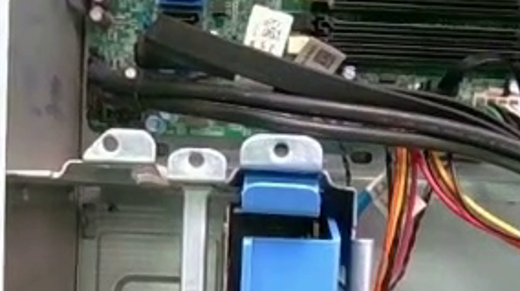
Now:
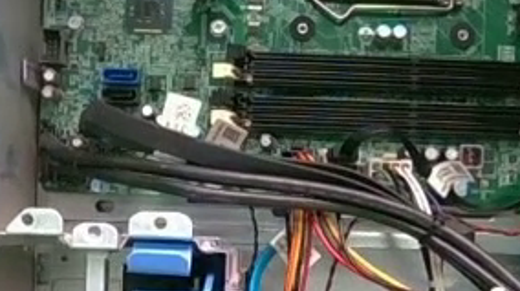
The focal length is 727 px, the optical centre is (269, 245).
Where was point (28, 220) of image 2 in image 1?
[111, 145]
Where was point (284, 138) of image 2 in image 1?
[369, 71]
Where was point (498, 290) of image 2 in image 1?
out of view
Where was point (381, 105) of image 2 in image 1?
[481, 33]
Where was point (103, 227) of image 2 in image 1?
[207, 154]
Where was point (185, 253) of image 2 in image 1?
[313, 188]
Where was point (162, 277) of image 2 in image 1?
[282, 218]
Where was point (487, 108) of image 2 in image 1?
out of view
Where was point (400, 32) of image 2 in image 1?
out of view
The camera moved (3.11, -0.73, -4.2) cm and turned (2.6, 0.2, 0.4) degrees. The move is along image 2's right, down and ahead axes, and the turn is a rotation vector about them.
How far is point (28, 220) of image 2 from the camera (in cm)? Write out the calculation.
In image 1: (111, 145)
Lens distortion: small
With the camera's turn undone = (111, 145) rotated by (-2.6, -0.2, -0.4) degrees = (109, 179)
Disparity in x = 109 - 28 = 81 px
Pixels from centre = 109 - 269 = -160 px
Depth = (focal length * move right - pixels from centre * move ahead) / disparity = (727 * 3.11 - (-160) * (-4.2)) / 81 = (2260.97 - 672) / 81 = 1588.97 / 81 = 19.6 cm
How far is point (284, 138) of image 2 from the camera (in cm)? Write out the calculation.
In image 1: (369, 71)
Lens distortion: small
With the camera's turn undone = (369, 71) rotated by (-2.6, -0.2, -0.4) degrees = (364, 105)
Disparity in x = 364 - 284 = 80 px
Pixels from centre = 364 - 269 = 95 px
Depth = (focal length * move right - pixels from centre * move ahead) / disparity = (727 * 3.11 - 95 * (-4.2)) / 80 = (2260.97 - (-399)) / 80 = 2659.97 / 80 = 33.2 cm
